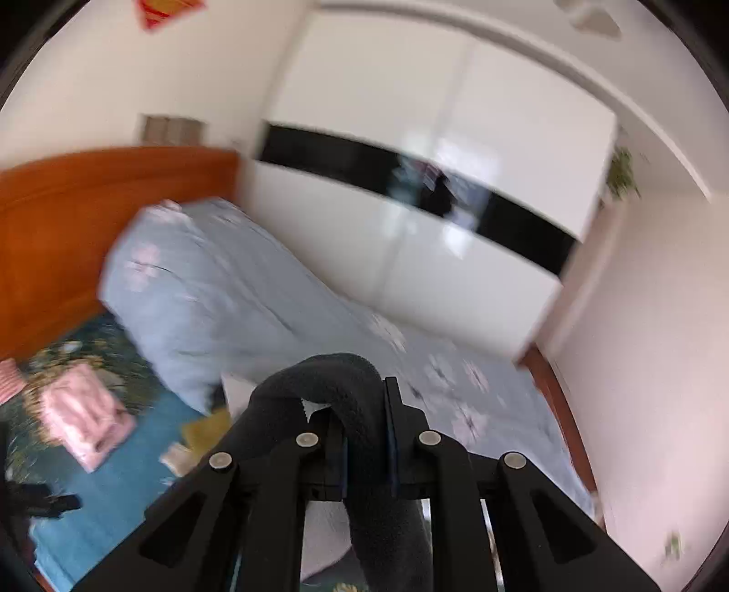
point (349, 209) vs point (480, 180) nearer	point (480, 180)
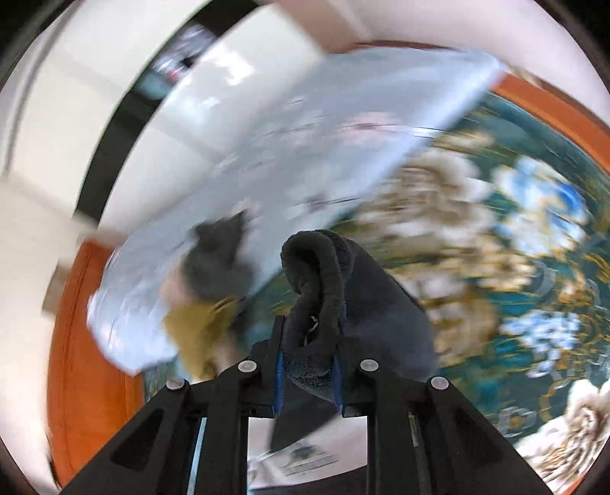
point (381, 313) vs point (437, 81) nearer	point (381, 313)
